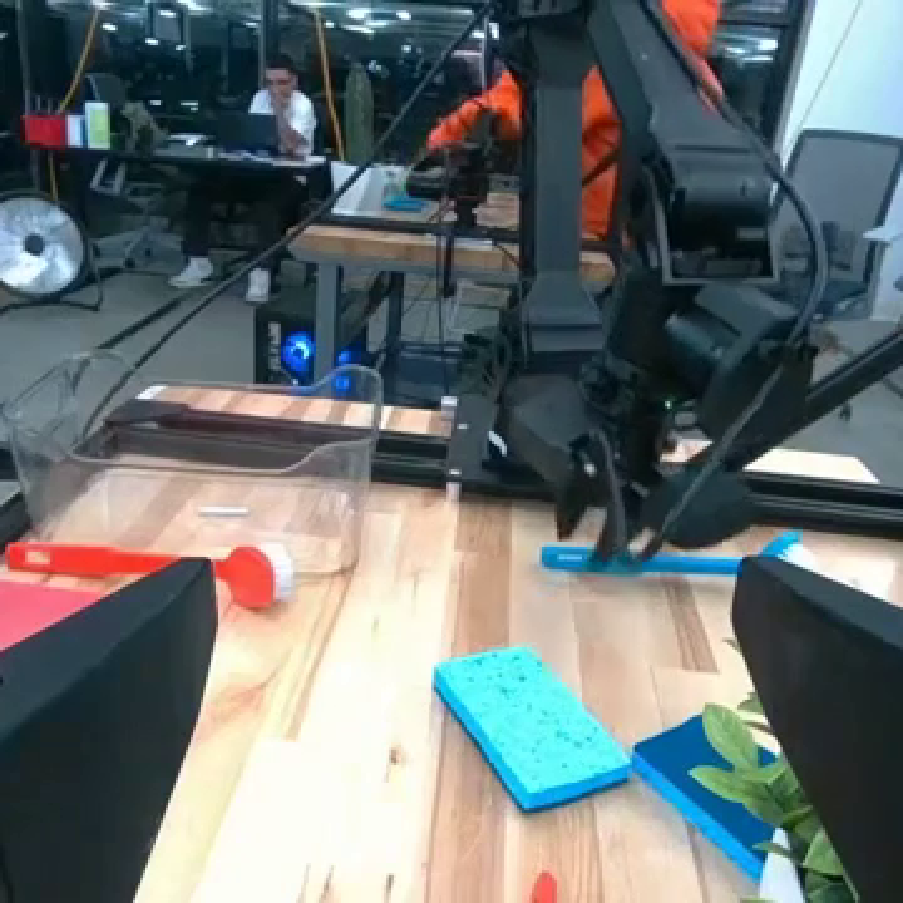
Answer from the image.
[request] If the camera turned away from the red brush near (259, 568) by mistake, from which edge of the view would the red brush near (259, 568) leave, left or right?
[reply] left
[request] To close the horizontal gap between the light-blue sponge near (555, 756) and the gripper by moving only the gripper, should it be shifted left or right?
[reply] right
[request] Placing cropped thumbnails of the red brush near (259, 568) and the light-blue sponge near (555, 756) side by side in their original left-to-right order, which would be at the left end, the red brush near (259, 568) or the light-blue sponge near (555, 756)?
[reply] the red brush
